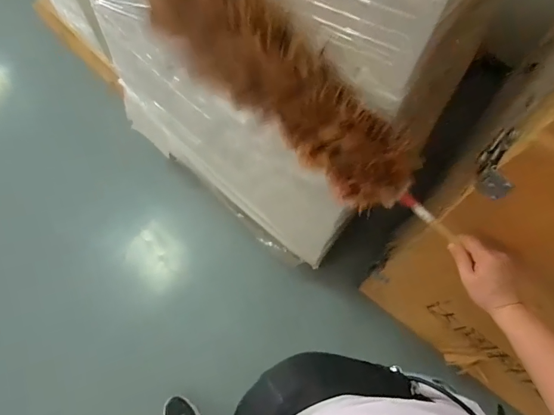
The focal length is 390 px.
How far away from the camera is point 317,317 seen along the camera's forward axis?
1.28 metres

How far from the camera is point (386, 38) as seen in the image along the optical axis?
465mm

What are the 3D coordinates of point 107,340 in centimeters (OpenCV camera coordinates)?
(-76.2, 59.6, 181.2)

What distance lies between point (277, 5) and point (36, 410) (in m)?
1.63

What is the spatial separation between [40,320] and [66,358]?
19.1 centimetres

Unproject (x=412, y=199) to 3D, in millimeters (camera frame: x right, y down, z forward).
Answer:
(200, -12, 579)

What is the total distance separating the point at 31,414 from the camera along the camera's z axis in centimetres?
145.5

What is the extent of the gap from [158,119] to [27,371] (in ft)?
3.55

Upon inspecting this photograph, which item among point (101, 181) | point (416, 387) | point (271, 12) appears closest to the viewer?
point (416, 387)

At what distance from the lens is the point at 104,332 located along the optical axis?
181.9 centimetres

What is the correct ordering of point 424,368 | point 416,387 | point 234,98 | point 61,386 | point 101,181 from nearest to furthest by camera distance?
1. point 416,387
2. point 234,98
3. point 424,368
4. point 61,386
5. point 101,181

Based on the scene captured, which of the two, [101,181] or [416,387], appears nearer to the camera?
[416,387]

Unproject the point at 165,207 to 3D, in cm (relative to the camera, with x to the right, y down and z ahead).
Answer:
(-62.1, -0.3, 220.7)

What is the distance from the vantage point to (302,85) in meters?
0.53

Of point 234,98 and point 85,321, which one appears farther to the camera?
point 85,321

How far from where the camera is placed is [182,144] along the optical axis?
1.20 meters

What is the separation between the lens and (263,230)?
47.35 inches

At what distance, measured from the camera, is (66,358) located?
1.65 m

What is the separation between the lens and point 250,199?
1.10m

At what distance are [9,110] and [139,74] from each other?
0.98m

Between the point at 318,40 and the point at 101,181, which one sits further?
the point at 101,181

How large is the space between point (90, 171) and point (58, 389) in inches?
37.97

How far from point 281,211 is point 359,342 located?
0.51 m
